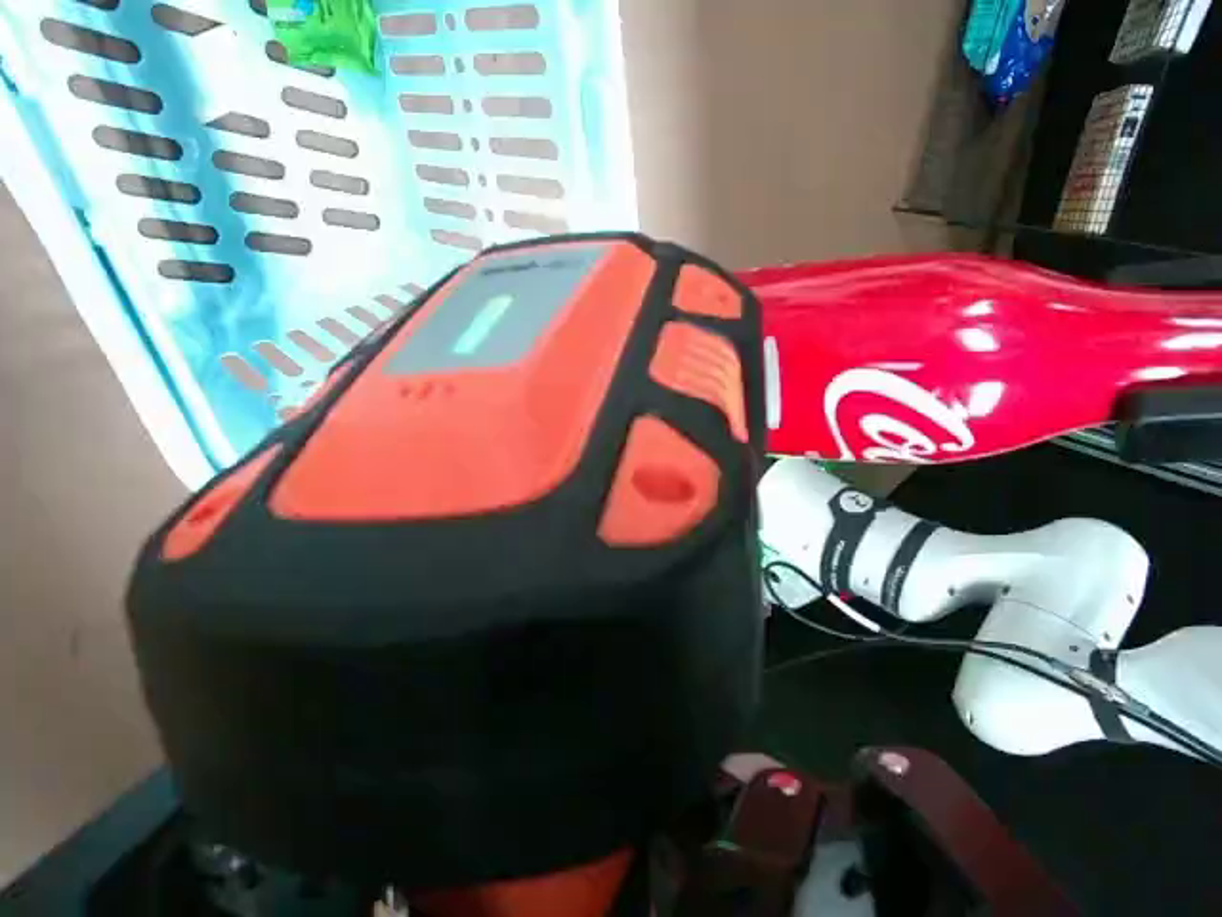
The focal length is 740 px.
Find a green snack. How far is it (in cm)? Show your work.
Location: (333, 33)
Edge pixels: (277, 37), (375, 37)
Apparent span = 375 - 277 = 98 px
Actual span ≈ 5.2 cm
Depth = focal length × actual span / apparent span = 740 × 5.2 / 98 = 39.3 cm
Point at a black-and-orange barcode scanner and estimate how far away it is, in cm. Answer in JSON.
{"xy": [447, 631], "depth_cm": 5.5}
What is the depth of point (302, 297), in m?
0.447
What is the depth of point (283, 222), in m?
0.425
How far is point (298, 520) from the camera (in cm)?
6.6
